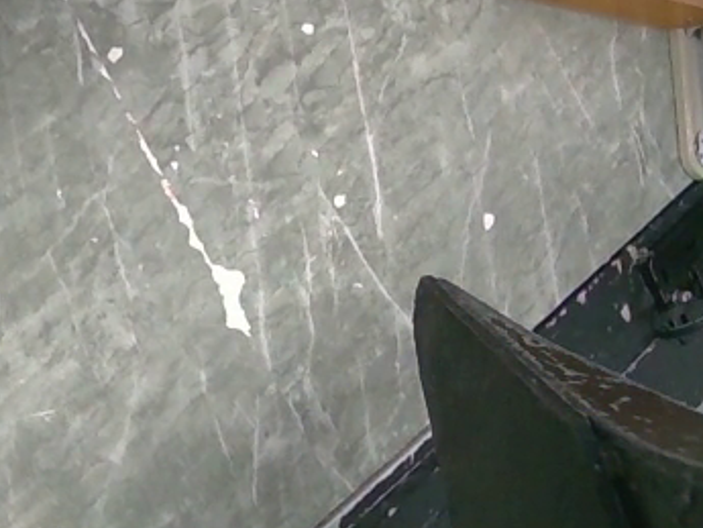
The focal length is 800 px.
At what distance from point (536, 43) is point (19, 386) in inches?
14.94

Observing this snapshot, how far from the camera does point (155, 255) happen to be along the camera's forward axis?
1.221 ft

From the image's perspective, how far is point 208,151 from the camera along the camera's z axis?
390 mm

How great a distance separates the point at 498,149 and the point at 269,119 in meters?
0.159

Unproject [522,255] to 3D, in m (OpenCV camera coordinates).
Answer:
(0.103, -0.006, 0.509)

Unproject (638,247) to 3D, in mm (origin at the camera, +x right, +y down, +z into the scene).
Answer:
(191, -13, 570)

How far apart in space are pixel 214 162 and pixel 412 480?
204 millimetres

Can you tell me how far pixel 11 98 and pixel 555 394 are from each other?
0.309 m

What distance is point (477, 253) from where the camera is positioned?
0.488 m

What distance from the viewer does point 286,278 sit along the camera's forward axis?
41.2 cm

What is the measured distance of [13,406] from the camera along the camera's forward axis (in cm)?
33.3

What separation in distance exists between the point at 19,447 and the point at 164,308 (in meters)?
0.089

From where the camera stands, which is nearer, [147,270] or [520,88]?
[147,270]

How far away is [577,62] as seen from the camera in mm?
547

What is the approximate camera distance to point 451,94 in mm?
482

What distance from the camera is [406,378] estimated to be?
454 millimetres

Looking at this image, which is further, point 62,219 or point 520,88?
point 520,88

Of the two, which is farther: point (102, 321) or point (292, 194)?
point (292, 194)

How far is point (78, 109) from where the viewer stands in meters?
0.352

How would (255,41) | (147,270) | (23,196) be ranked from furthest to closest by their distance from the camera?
1. (255,41)
2. (147,270)
3. (23,196)

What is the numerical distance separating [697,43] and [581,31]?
10.5 cm

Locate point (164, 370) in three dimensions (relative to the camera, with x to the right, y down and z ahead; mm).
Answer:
(-88, 50, 373)

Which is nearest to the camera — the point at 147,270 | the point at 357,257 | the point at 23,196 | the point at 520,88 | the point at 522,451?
the point at 522,451
